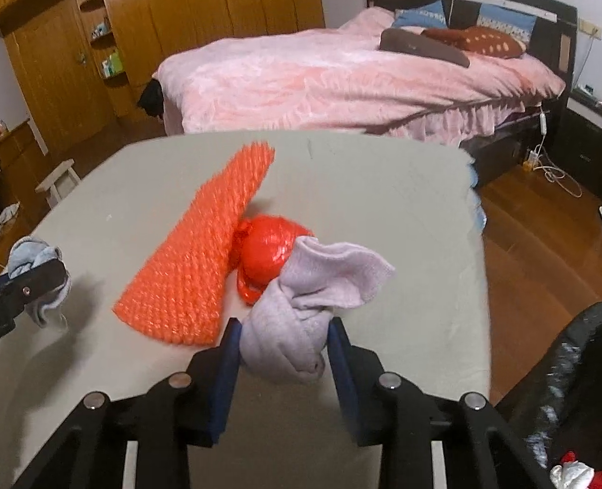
Input: Which of the balled pale-pink sock at (x=303, y=306) or the orange bubble-wrap sheet at (x=198, y=268) is the shorter distance from the camera?
Output: The balled pale-pink sock
Input: I wonder if the crumpled red plastic bag at (x=269, y=249) is further away from the camera than the spot at pixel (x=446, y=117). (yes/no)
Output: No
Input: Looking at this photo, is the spot at pixel (x=298, y=75) or the spot at pixel (x=66, y=236) farther from where the picture was taken?
Output: The spot at pixel (x=298, y=75)
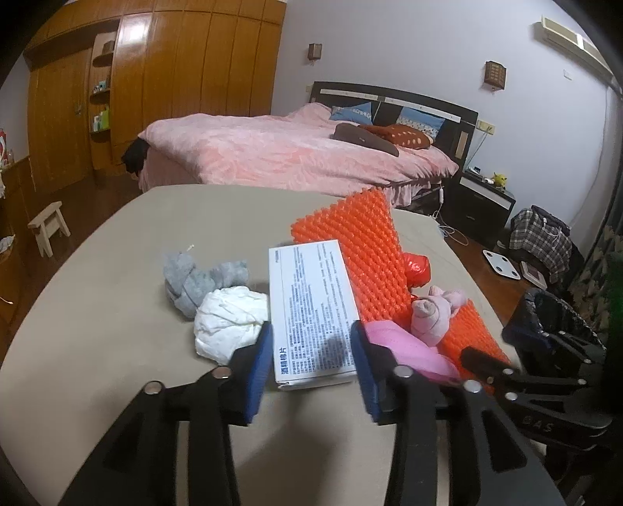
Input: Which of the bundled pale pink sock at (x=436, y=311) or the crumpled white paper ball at (x=227, y=323) is the shorter distance from the camera?
Output: The crumpled white paper ball
Input: I wonder if the knotted grey sock at (x=194, y=280) is further away from the camera than the spot at pixel (x=304, y=384). (yes/no)
Output: Yes
Input: Looking at this photo, is the spot at pixel (x=394, y=235) or the pink folded bag at (x=405, y=350) farther from where the picture was taken?
Output: The spot at pixel (x=394, y=235)
